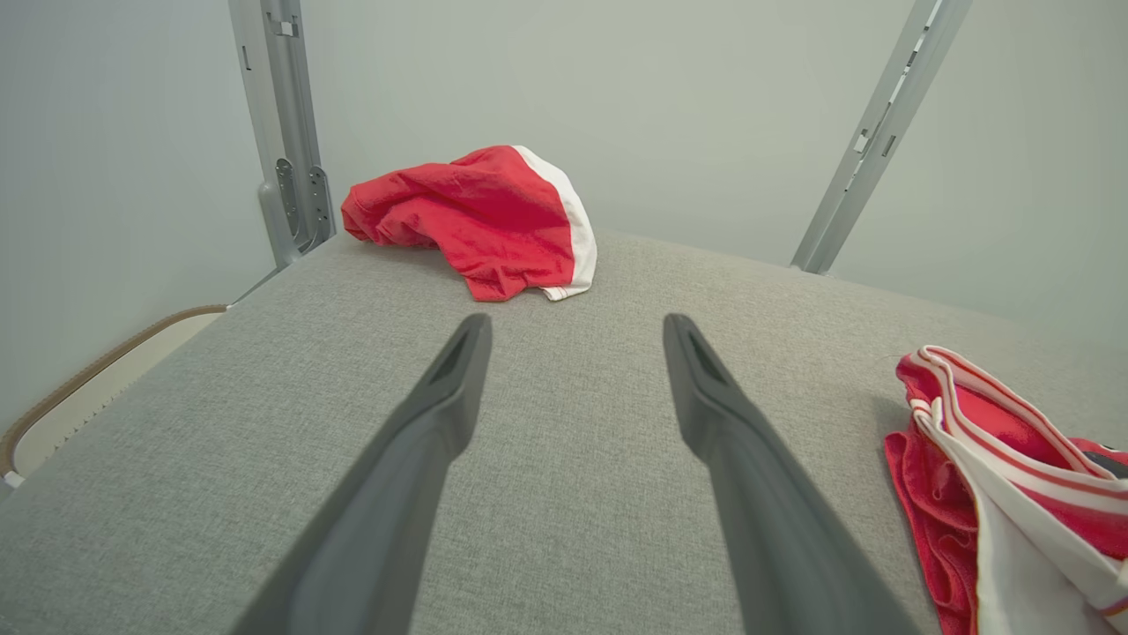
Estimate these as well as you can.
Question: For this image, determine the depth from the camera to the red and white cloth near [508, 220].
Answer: About 380 millimetres.

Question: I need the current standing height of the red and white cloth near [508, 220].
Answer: About 78 millimetres.

